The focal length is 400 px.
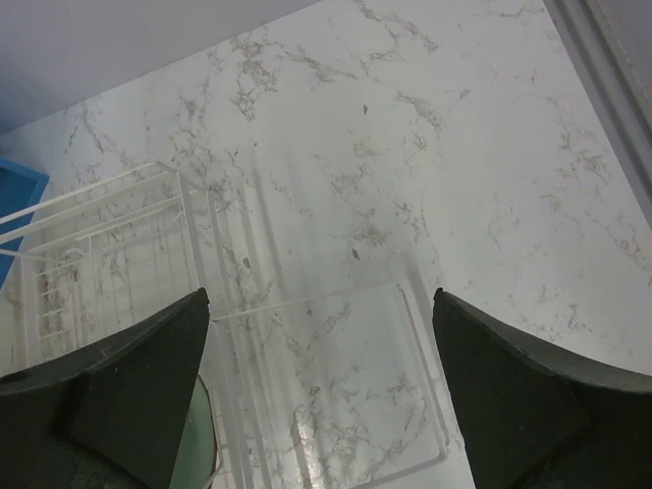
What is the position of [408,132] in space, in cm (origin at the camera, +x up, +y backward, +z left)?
(12.8, -45.2, -9.5)

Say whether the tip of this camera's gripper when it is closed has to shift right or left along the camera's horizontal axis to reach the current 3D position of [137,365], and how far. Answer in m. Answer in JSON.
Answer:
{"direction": "left", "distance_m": 0.042}

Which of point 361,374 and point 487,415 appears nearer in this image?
point 487,415

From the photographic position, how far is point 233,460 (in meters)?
0.42

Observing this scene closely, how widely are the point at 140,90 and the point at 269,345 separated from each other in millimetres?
413

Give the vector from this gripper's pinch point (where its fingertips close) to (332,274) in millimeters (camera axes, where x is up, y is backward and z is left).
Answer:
(-11, -290, -11)

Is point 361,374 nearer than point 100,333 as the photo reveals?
Yes

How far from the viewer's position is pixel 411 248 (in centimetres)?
42.4

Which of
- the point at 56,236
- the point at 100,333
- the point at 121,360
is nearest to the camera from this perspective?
the point at 121,360

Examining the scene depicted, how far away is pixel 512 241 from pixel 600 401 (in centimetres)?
37.1

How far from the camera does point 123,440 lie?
87 millimetres

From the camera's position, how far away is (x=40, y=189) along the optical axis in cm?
57.1

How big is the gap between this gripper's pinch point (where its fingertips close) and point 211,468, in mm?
234

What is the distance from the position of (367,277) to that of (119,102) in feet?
1.46

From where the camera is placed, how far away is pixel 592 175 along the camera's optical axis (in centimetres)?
39.2

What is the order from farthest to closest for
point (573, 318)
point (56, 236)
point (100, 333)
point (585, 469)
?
1. point (56, 236)
2. point (100, 333)
3. point (573, 318)
4. point (585, 469)

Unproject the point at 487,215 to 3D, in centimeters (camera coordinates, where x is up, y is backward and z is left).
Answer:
(3.1, -41.1, -16.9)

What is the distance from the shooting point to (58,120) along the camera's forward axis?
1.967ft

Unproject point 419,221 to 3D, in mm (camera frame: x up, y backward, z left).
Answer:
(26, -427, -102)

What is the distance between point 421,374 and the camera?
395 millimetres

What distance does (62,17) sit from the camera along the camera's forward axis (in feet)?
1.54

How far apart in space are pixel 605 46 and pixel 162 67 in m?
0.56

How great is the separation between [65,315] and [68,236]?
0.10 m

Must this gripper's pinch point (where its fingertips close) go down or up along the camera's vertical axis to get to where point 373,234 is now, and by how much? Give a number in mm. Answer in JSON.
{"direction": "up", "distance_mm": 32}

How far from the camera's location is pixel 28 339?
0.53 metres

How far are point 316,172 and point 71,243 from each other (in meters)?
0.35
